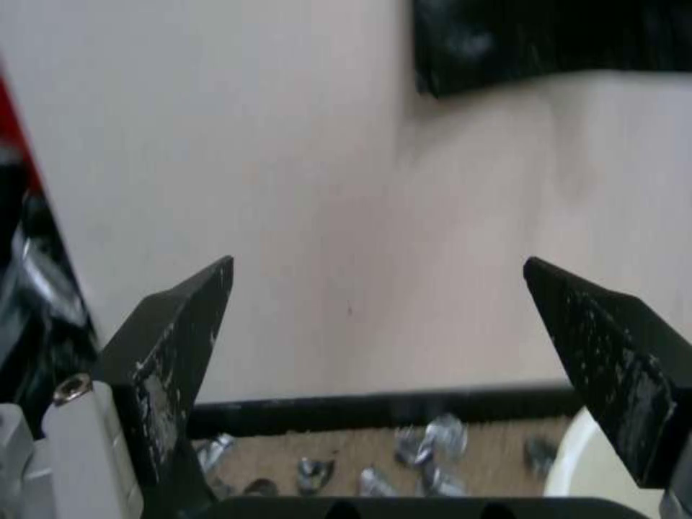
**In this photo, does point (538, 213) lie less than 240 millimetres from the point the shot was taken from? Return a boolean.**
false

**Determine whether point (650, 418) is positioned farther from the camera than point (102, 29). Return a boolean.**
false

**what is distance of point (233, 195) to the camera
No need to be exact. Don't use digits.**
four hundred twenty-four millimetres

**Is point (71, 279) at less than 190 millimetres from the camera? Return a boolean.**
false

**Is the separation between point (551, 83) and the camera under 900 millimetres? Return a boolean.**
true

